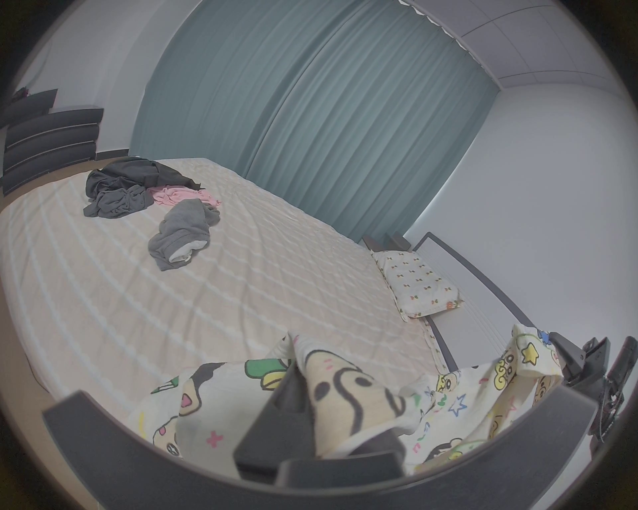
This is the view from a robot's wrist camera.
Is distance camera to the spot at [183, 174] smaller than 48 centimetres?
No
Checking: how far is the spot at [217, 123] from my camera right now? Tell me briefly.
Estimated at 121.5 centimetres.
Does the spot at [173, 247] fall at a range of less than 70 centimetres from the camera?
Yes
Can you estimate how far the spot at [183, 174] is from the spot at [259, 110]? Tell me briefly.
Around 93.9 centimetres.
